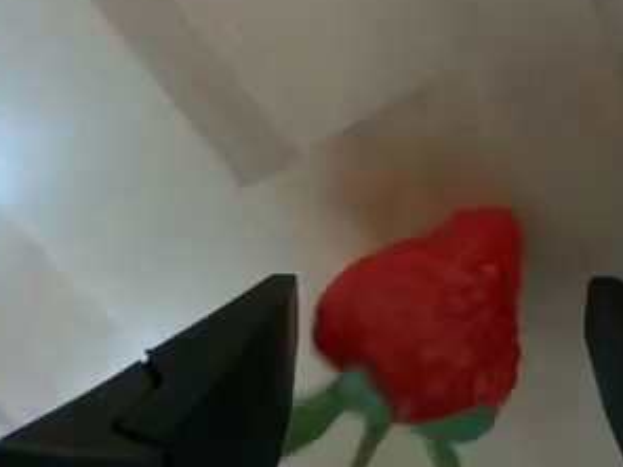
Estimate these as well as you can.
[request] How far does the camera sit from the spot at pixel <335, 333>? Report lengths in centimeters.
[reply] Its depth is about 10.0 centimeters.
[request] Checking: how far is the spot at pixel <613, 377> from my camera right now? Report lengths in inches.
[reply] I'd say 3.7 inches.
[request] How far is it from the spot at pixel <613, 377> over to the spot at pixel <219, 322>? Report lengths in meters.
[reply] Looks like 0.055 meters.
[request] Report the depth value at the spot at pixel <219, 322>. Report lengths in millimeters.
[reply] Approximately 88 millimeters.
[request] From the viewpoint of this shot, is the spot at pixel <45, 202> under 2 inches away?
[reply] no
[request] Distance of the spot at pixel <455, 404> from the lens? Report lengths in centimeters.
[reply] I'd estimate 9.6 centimeters.
